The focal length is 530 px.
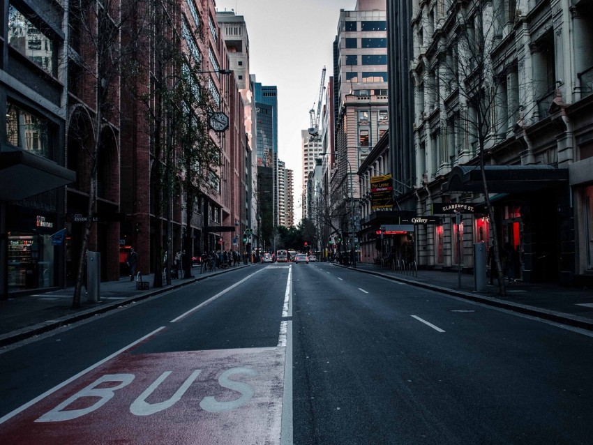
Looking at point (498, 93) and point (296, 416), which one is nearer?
point (296, 416)

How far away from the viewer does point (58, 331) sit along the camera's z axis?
39.7 ft

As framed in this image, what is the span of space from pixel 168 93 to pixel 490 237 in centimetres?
1858

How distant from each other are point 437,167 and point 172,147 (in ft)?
66.4

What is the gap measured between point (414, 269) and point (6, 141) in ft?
99.1

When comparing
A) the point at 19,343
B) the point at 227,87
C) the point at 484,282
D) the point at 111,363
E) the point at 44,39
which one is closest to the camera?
the point at 111,363

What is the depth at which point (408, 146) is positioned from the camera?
152 feet

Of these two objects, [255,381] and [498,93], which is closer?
[255,381]

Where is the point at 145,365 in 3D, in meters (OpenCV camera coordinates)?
(-2.29, 2.16, 7.96)

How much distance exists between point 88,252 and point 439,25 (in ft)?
94.0

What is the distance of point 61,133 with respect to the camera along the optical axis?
76.3ft

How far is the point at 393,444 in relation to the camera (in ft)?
15.1

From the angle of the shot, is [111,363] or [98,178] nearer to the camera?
[111,363]

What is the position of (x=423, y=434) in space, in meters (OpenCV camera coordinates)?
(1.16, 1.95, 4.83)

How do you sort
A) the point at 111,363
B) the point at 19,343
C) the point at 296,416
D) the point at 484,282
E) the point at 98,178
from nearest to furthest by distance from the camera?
1. the point at 296,416
2. the point at 111,363
3. the point at 19,343
4. the point at 484,282
5. the point at 98,178

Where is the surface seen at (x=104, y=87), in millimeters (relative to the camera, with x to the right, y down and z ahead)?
(-6195, -4367, 17016)

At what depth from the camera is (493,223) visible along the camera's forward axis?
17.8m

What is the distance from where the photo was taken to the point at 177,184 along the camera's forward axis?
27.2 meters

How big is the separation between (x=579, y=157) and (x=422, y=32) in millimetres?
25346

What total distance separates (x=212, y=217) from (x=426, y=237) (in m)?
33.0

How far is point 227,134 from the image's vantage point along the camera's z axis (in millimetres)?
78438

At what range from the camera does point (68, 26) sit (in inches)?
931

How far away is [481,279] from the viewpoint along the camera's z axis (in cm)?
1833
